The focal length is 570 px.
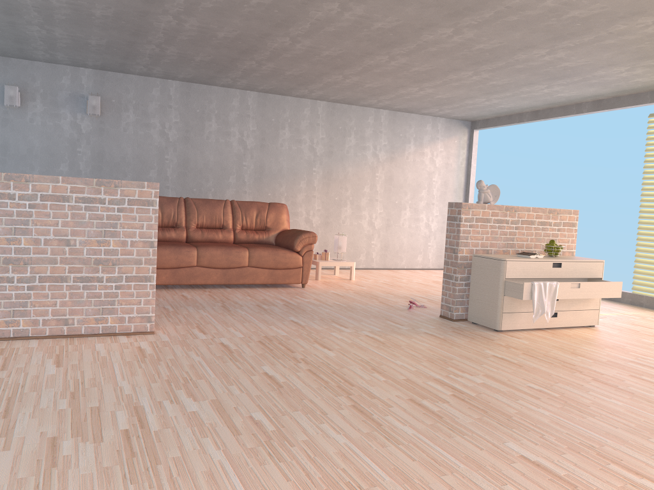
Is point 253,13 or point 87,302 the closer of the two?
point 87,302

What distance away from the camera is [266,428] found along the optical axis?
7.97 feet

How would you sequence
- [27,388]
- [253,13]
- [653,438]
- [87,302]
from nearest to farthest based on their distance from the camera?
1. [653,438]
2. [27,388]
3. [87,302]
4. [253,13]

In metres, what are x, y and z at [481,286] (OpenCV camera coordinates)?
(1.32, 0.35, 4.86)

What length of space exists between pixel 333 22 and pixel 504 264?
243cm

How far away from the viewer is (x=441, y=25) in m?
4.60

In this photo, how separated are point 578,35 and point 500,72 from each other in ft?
4.52

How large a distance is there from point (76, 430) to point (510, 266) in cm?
350

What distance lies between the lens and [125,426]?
2.37 m

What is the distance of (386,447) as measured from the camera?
2.31 metres

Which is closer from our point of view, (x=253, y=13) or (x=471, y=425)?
(x=471, y=425)

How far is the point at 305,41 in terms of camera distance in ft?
17.2

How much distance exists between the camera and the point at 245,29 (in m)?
5.00

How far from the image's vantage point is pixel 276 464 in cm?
210

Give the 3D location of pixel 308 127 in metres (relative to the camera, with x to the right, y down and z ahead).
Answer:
(-0.26, -1.70, 8.20)

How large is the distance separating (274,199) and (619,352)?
506 cm

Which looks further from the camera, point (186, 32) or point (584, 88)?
point (584, 88)

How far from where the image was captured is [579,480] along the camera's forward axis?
6.92 feet

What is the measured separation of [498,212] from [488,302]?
2.89 feet

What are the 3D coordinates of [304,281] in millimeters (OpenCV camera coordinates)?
(-252, 421, 6485)

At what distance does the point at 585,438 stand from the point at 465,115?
6.93 metres

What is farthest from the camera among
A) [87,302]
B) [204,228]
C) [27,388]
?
[204,228]

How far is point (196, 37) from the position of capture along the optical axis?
5.32m
